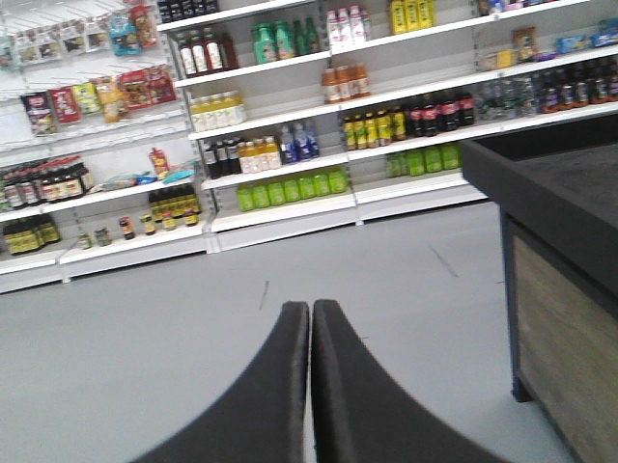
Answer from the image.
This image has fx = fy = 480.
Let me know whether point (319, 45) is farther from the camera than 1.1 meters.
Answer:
yes
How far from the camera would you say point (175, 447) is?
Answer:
roughly 0.07 meters
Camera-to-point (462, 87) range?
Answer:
roughly 2.92 meters
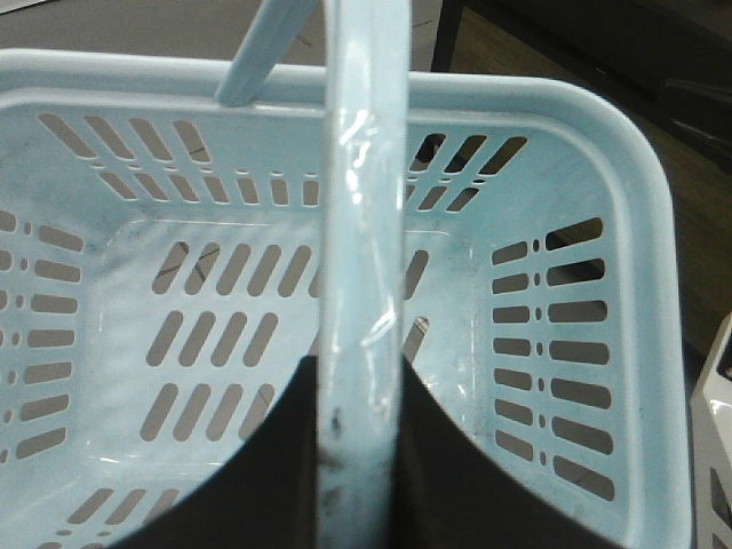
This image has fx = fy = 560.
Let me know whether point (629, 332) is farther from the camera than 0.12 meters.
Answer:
yes
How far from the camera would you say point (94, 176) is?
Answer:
roughly 0.27 meters
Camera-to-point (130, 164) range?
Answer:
roughly 0.26 meters
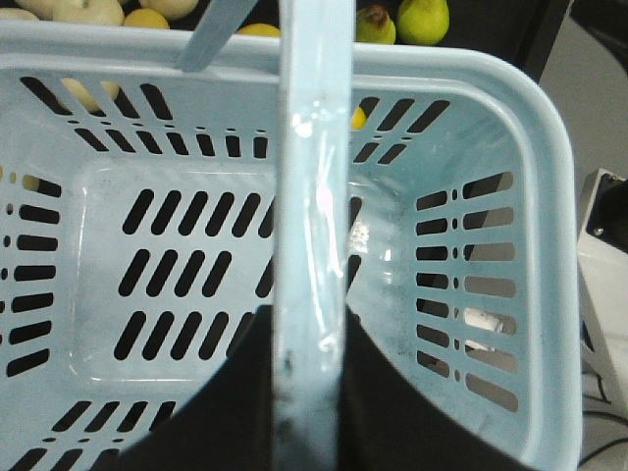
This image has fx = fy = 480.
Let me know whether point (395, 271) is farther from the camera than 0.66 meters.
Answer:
no
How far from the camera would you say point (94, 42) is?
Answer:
roughly 0.18 meters
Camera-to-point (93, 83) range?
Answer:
roughly 0.21 meters
